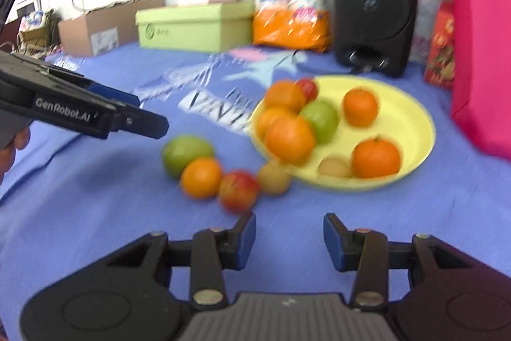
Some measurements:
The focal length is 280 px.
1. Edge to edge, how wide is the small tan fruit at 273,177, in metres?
approximately 0.024 metres
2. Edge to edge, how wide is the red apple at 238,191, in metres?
approximately 0.028 metres
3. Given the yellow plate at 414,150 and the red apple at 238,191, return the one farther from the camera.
the yellow plate
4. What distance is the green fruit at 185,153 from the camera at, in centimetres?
approximately 21.1 centimetres
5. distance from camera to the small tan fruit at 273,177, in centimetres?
approximately 20.0 centimetres
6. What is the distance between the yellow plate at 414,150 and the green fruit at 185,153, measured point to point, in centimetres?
approximately 20.7 centimetres
